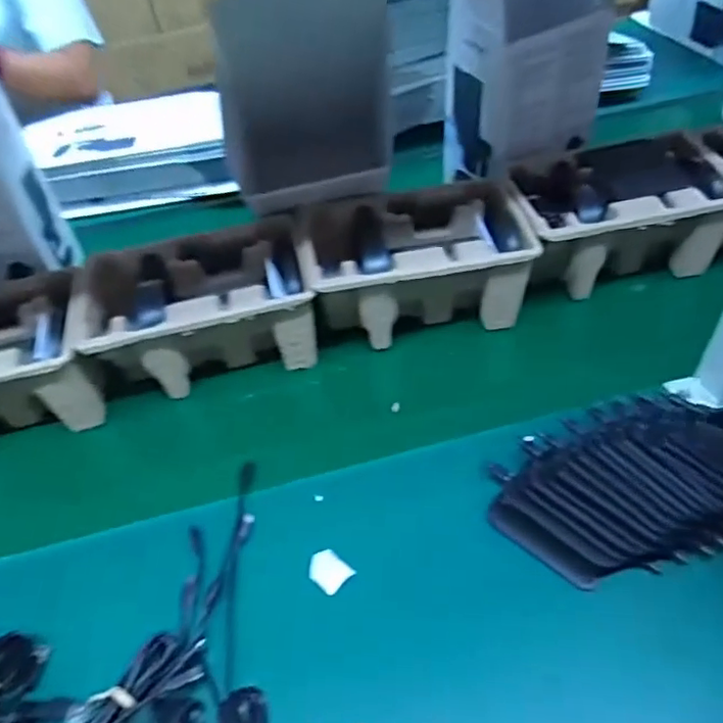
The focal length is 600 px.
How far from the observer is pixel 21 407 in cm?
60.1

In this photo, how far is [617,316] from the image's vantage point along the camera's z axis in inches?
26.54

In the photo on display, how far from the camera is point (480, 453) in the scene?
540 millimetres

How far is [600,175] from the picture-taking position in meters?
0.650

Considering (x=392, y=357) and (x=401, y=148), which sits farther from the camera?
(x=401, y=148)

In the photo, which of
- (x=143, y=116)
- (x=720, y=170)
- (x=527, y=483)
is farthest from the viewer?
(x=143, y=116)

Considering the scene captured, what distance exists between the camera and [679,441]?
49.9cm

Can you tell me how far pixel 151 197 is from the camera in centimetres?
84.0

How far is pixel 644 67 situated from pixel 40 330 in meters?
0.949

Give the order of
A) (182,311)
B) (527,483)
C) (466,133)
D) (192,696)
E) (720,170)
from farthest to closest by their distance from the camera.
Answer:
(466,133) → (720,170) → (182,311) → (527,483) → (192,696)

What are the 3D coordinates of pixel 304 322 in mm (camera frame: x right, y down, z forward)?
(-57, -39, 602)

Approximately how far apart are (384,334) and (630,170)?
318 millimetres

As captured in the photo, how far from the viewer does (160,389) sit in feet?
2.094

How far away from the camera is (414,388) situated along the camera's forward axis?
641mm

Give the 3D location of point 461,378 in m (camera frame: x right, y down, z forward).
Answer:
(0.106, 0.018, 0.642)

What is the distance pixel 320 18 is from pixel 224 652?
49.3 centimetres

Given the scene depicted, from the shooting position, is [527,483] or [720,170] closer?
[527,483]

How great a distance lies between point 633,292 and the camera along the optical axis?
26.42 inches

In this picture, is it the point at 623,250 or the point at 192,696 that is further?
the point at 623,250

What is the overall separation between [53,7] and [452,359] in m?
1.040

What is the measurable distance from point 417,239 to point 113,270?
0.318 meters

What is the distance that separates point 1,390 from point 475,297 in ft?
1.571

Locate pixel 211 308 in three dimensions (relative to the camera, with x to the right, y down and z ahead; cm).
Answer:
(-14.0, -4.9, 56.3)
